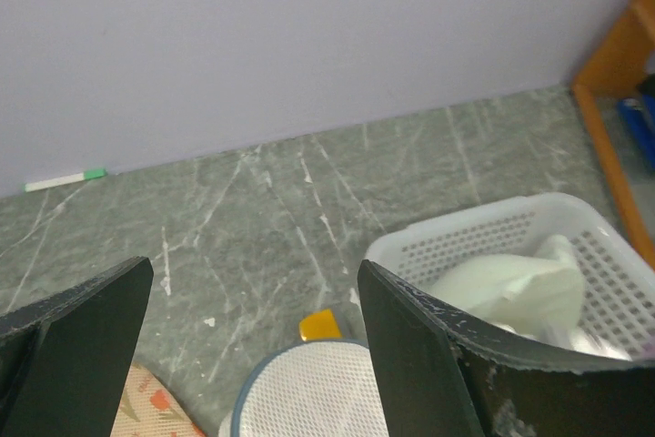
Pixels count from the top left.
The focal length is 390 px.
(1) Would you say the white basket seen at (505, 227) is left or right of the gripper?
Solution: right
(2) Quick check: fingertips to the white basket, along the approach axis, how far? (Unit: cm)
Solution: 19.3 cm
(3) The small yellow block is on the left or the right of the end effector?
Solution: right
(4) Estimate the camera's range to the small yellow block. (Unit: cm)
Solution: 44.4 cm
